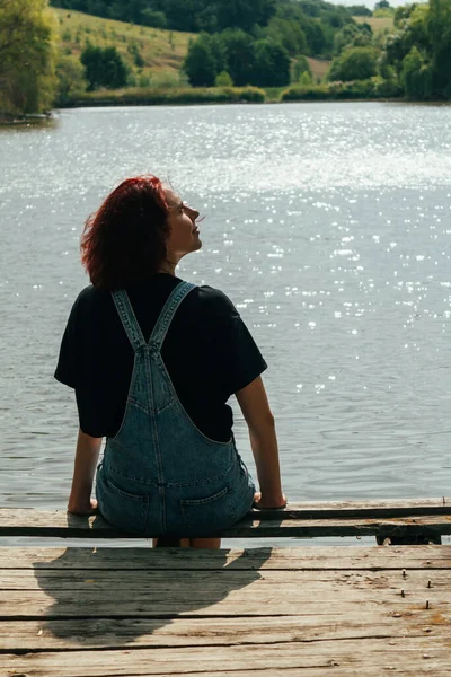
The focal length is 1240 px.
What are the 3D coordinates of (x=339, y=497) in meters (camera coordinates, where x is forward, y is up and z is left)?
(7.34, -0.94, -0.68)

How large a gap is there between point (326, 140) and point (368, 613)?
5298 centimetres

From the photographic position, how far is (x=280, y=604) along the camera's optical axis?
3.25 meters

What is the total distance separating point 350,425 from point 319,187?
77.3 feet

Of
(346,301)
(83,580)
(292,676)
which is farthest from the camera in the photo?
(346,301)

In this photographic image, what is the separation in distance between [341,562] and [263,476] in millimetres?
425

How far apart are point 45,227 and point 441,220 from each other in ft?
24.7

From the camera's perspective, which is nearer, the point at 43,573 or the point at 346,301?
the point at 43,573

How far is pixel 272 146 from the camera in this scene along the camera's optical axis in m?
51.7

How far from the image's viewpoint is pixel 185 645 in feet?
9.80

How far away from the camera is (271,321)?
1335 cm

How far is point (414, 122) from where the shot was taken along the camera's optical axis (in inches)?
2771

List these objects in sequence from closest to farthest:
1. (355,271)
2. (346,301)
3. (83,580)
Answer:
(83,580), (346,301), (355,271)

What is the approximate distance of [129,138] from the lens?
189 feet

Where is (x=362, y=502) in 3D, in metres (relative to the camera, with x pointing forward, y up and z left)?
(4.07, -0.54, -0.45)

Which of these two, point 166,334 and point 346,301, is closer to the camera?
point 166,334

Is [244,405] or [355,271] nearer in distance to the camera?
[244,405]

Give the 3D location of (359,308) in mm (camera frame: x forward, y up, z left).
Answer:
(13953, 337, -1508)

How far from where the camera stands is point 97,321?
3.61 m

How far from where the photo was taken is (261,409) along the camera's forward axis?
372cm

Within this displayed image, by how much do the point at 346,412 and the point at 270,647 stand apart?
20.7ft

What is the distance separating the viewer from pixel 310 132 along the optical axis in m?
63.1

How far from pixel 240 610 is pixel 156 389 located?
0.71 meters
